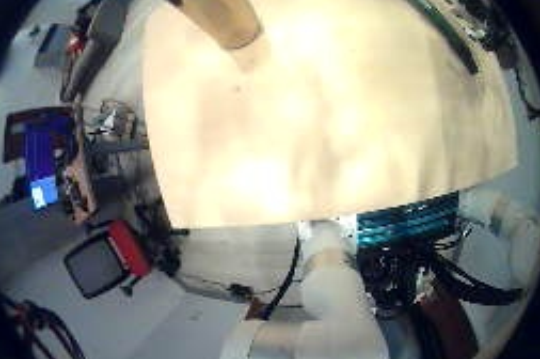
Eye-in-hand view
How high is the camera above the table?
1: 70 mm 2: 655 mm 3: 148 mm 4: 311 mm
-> 4
